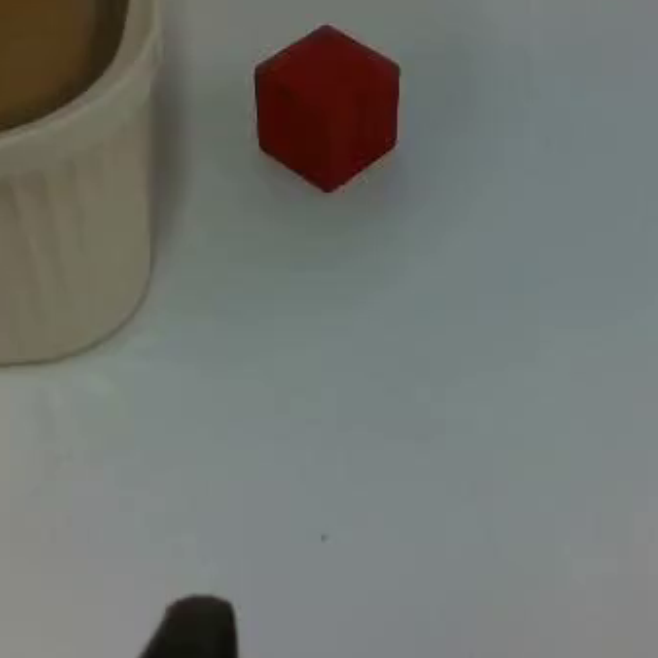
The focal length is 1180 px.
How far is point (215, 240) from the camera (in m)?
0.55
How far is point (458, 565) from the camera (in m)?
0.43
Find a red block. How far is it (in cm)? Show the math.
Position in the image: (326, 92)
Edges: (265, 149), (395, 62)
Span in the image = √((395 - 265)² + (149 - 62)²) = 156 px
Actual span ≈ 7.5 cm
Distance from the camera = focal length × actual span / span in the image = 1180 × 7.5 / 156 = 56.7 cm
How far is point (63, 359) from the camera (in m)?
0.50
